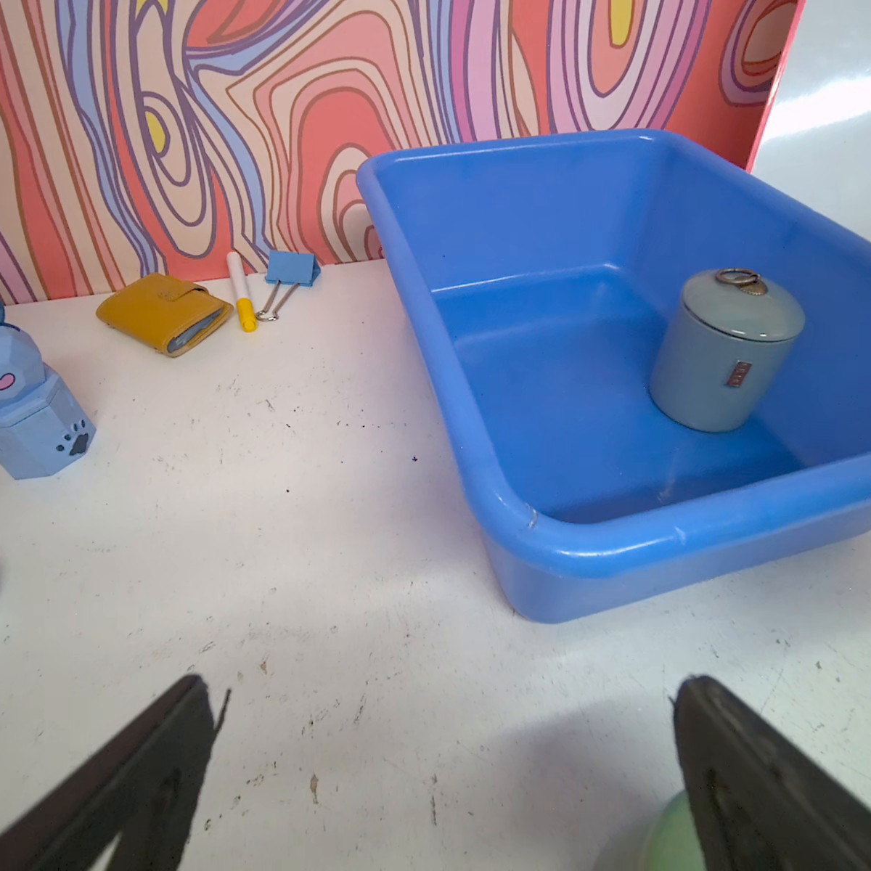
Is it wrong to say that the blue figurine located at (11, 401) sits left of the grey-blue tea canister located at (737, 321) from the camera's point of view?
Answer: no
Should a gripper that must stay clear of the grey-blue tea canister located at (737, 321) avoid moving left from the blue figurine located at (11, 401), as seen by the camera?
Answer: no
